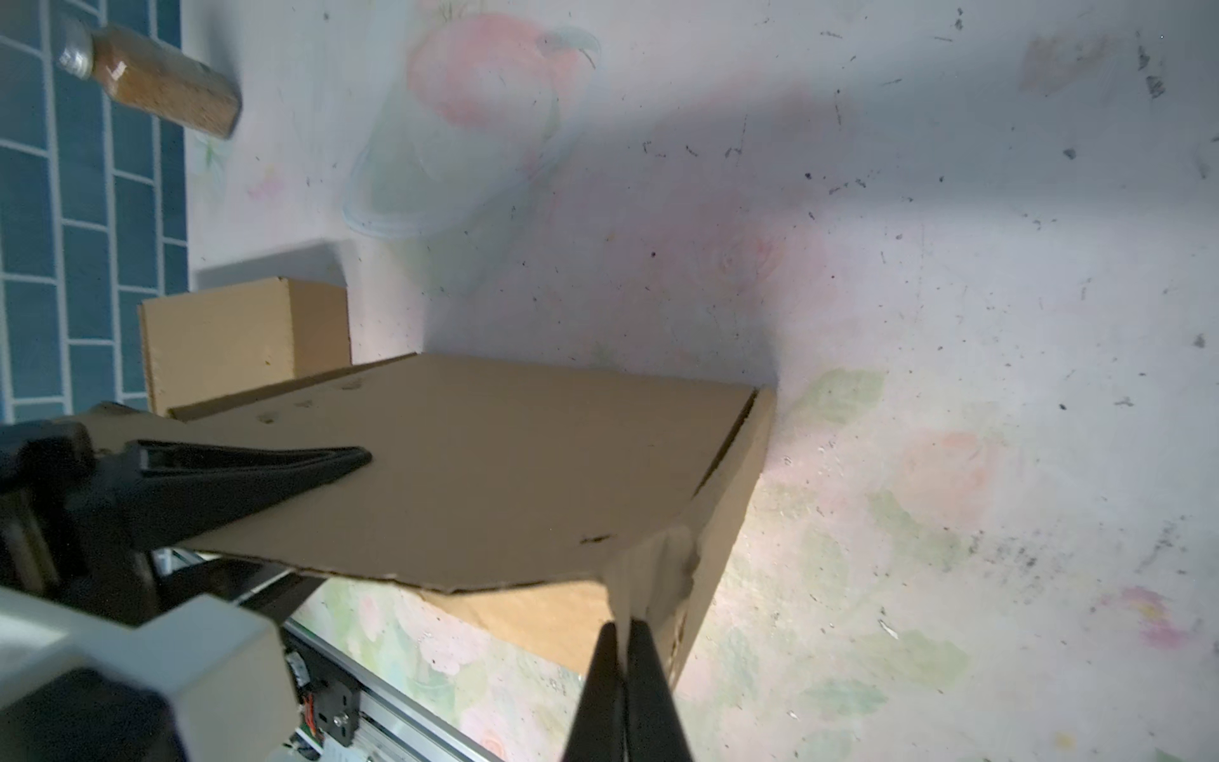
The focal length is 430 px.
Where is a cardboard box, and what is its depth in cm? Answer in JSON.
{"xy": [239, 337], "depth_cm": 39.9}
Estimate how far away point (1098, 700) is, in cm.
20.4
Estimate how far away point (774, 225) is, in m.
0.248
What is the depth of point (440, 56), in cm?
34.0
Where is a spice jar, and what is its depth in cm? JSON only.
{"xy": [146, 75], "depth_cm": 39.8}
